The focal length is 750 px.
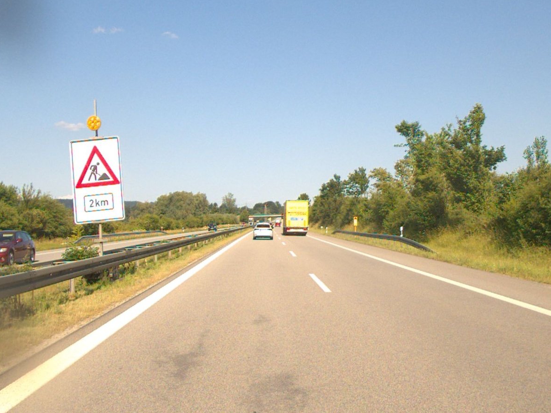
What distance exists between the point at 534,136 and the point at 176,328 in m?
40.8

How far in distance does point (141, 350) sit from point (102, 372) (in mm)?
1348

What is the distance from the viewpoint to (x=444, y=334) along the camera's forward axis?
405 inches

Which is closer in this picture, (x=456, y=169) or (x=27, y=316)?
(x=27, y=316)

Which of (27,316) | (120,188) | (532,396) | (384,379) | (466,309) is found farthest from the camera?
(120,188)

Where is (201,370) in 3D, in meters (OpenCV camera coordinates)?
(-0.75, 1.60, 7.63)

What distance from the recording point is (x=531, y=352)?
8.67 meters

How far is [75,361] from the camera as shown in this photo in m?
8.13

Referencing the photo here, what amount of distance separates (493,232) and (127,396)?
36.0 metres

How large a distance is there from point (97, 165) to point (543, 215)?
2115cm

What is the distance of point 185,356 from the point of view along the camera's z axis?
843 cm

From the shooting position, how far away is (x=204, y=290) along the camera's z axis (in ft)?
54.1

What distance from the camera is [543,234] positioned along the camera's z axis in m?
32.7

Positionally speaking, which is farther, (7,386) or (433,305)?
(433,305)

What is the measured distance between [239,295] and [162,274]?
6.16 metres

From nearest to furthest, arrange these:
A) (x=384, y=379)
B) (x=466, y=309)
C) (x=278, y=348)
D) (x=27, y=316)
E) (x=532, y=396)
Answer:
(x=532, y=396) → (x=384, y=379) → (x=278, y=348) → (x=27, y=316) → (x=466, y=309)

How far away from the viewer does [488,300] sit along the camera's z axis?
14888 millimetres

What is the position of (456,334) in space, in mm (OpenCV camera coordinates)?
(2483, 1672, 10251)

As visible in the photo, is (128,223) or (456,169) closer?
(128,223)

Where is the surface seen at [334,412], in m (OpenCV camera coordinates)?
(0.47, 1.57, 5.98)

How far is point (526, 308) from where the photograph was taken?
534 inches

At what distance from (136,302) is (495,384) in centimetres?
829

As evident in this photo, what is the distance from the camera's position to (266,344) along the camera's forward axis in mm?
9330
